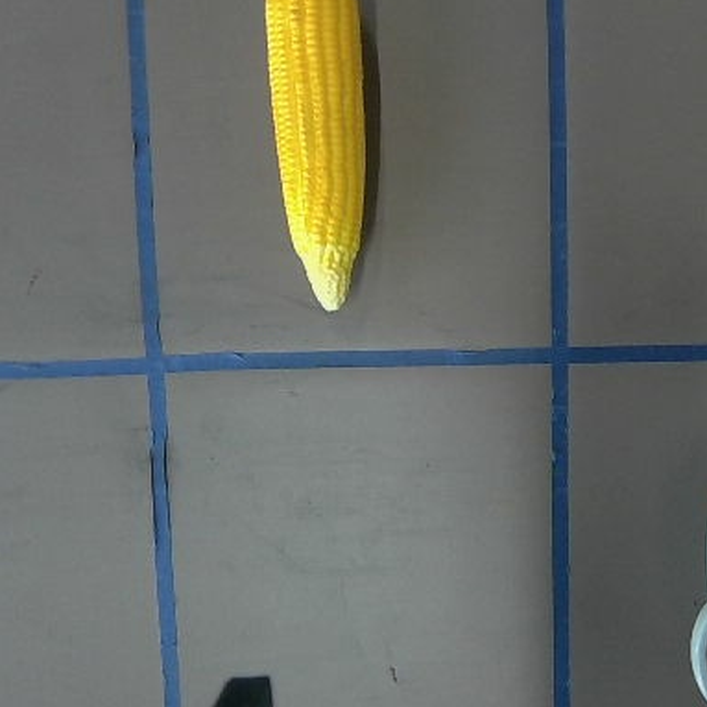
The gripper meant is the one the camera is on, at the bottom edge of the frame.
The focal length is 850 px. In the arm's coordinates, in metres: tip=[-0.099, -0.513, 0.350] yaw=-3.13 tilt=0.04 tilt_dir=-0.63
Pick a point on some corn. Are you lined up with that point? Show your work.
Corn: at (314, 34)
Going straight down, the gripper lands at: (498, 434)
Error right in the image ≈ -0.093 m
Error up in the image ≈ 0.215 m
Image right, in the arm's axes = (cos(yaw), sin(yaw)) = (cos(-3.13), sin(-3.13)) = (-1.000, -0.012)
Image up, in the arm's axes = (-sin(yaw), cos(yaw)) = (0.012, -1.000)
Move = error right × image right + error up × image up = -0.093 × (-1.000, -0.012) + 0.215 × (0.012, -1.000) = (0.096, -0.214) m
Target = tip + move = (-0.099, -0.513) + (0.096, -0.214) = (-0.003, -0.727) m
Length of the move = √(0.096² + (-0.214)²) = 0.235 m
Lined up (within 0.02 m)? 0.235 ≥ 0.02, so no
